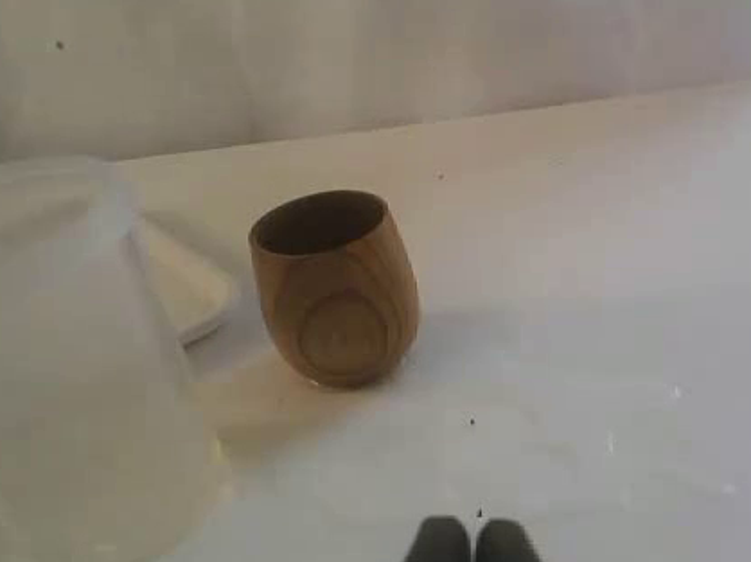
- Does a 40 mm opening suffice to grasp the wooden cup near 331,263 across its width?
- no
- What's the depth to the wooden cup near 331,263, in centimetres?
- 41.5 cm
